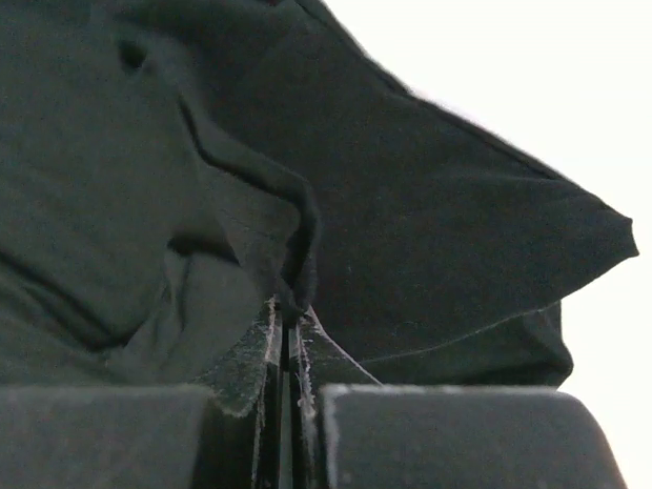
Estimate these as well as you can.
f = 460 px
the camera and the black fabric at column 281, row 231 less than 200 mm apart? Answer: no
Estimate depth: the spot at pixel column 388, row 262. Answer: 265 mm
